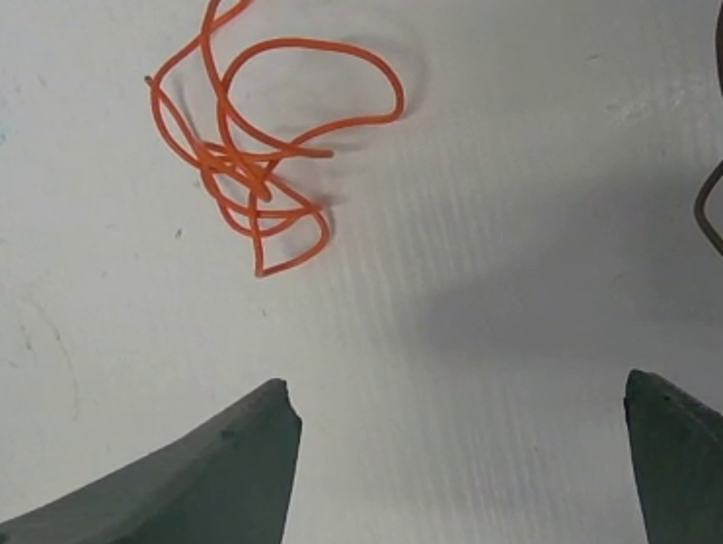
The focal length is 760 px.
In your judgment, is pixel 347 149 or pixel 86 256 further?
pixel 86 256

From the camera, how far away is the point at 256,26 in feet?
0.65

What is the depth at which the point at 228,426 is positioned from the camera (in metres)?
0.12

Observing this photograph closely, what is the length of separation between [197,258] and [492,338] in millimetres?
92

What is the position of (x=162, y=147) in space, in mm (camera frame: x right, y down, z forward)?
(-55, -35, 224)

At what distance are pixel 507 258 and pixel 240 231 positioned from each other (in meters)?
0.07

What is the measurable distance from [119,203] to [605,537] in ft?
0.55

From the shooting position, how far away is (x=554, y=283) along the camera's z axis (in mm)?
166

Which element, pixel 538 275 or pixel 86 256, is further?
pixel 86 256

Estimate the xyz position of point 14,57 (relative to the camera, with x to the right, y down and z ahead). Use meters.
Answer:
(-0.105, -0.066, 0.252)

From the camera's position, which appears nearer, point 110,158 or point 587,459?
point 587,459

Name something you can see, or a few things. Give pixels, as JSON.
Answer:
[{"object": "red-orange cable", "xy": [262, 139]}]

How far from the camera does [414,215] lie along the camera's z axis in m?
0.18

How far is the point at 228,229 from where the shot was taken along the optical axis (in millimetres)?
216

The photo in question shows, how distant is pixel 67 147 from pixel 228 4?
7.7 cm

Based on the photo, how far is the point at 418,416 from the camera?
0.19m

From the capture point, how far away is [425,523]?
19.8 centimetres

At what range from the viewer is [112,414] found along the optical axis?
0.850 ft
